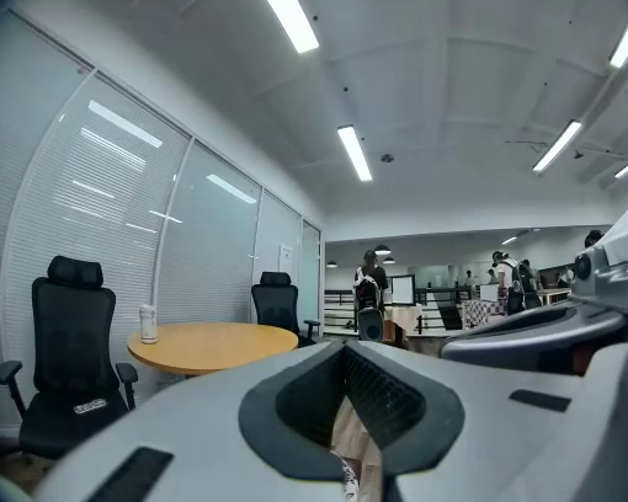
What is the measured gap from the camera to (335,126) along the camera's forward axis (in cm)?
268.0

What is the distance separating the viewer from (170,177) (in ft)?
4.47

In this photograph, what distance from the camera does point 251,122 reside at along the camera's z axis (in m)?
2.23

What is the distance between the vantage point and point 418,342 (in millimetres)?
2788

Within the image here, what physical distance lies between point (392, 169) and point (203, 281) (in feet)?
12.52

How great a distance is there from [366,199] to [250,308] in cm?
318.0

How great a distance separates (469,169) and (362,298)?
3697 millimetres

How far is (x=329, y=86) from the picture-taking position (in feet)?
6.63

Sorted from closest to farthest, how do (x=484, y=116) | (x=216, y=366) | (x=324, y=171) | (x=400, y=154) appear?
(x=216, y=366)
(x=484, y=116)
(x=400, y=154)
(x=324, y=171)

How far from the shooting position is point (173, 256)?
139.6cm

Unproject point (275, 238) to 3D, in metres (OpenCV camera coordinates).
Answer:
(-0.560, -0.184, 2.662)

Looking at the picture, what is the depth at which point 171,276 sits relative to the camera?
137.3 centimetres

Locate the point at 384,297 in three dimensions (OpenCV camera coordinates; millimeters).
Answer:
(1045, 701, 2602)

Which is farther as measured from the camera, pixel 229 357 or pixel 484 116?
pixel 484 116

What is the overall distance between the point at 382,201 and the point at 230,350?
382.6 centimetres

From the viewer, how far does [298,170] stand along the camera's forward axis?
10.957 feet

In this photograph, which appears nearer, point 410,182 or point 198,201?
point 198,201

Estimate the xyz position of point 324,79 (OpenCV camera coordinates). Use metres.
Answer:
(0.075, -2.282, 1.921)

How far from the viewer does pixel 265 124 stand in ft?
8.18

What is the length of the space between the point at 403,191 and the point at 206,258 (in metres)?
3.78

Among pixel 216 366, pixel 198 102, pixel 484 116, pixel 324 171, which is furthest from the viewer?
pixel 324 171

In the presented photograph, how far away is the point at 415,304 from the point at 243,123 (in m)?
3.39

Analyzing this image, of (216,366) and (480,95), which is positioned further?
(480,95)
